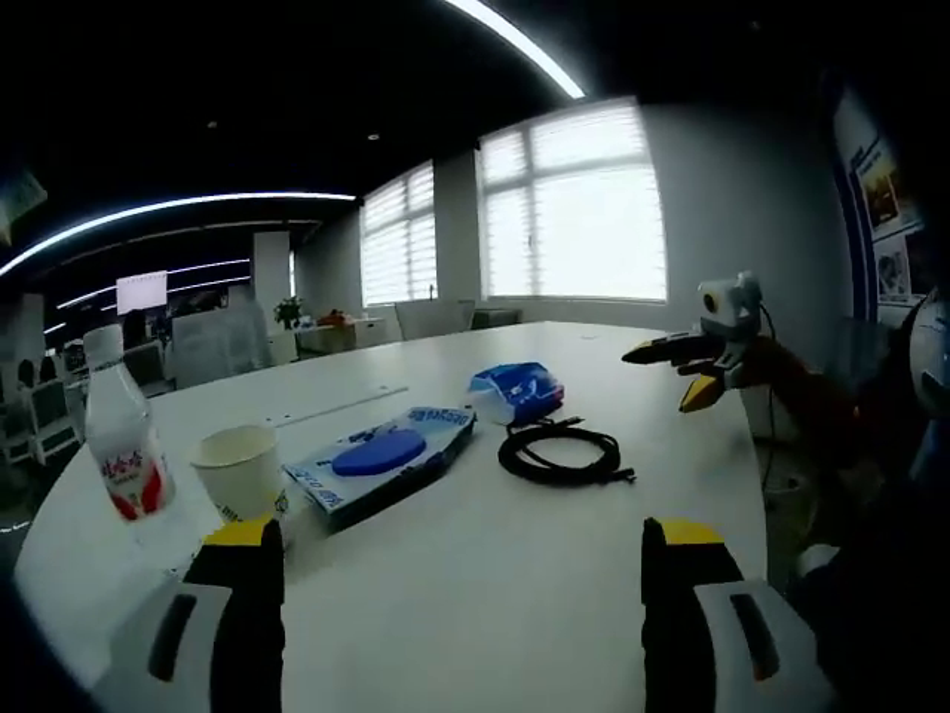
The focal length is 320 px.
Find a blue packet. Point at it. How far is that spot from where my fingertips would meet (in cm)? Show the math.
Where the fingertips would meet: pixel (462, 498), depth ~ 12.4 cm
Blue packet: pixel (512, 394), depth ~ 42.1 cm
Forward = object depth - fingertip depth = 42.1 - 12.4 = 29.7 cm
Right of the fingertips ~ 6.1 cm
Down from the fingertips ~ -2.7 cm
Total distance = sqrt(forward**2 + right**2 + down**2) = sqrt(29.7**2 + 6.1**2 + (-2.7)**2) = 30.4 cm
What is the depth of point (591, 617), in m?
0.127
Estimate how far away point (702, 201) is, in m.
1.460
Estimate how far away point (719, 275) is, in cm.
153.3
